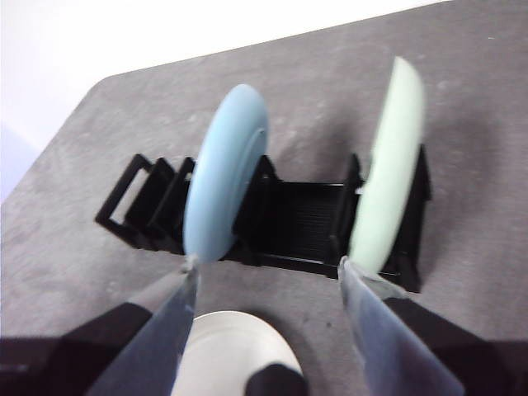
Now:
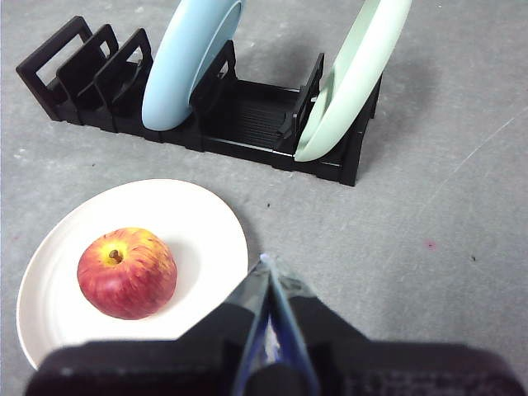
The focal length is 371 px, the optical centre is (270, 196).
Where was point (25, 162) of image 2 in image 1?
[115, 295]
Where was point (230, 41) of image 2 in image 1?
[264, 156]
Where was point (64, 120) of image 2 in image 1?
[142, 248]
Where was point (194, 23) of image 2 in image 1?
[212, 188]
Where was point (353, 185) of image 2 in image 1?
[417, 291]
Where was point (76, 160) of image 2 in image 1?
[154, 289]
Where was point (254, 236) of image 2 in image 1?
[317, 366]
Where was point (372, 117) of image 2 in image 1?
[429, 199]
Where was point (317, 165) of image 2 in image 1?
hidden
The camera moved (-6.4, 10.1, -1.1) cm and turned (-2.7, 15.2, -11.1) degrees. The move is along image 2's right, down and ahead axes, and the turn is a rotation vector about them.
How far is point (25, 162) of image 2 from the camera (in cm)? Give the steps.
Match in image 1: (115, 295)
Lens distortion: small
With the camera's turn undone = (115, 295) rotated by (2.7, -15.2, 11.1) degrees = (-34, 245)
Disparity in y = 245 - 162 = 83 px
Pixels from centre = 245 - 196 = 49 px
Depth = (focal length · move down - pixels from centre · move ahead) / disparity = (371 · 10.1 - 49 · (-1.1)) / 83 = (3747.1 - (-53.9)) / 83 = 3801 / 83 = 45.8 cm
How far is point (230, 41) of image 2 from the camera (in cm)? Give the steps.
Match in image 1: (264, 156)
Lens distortion: small
With the camera's turn undone = (264, 156) rotated by (2.7, -15.2, 11.1) degrees = (173, 126)
Disparity in y = 126 - 41 = 85 px
Pixels from centre = 126 - 196 = -70 px
Depth = (focal length · move down - pixels from centre · move ahead) / disparity = (371 · 10.1 - (-70) · (-1.1)) / 85 = (3747.1 - 77) / 85 = 3670.1 / 85 = 43.2 cm
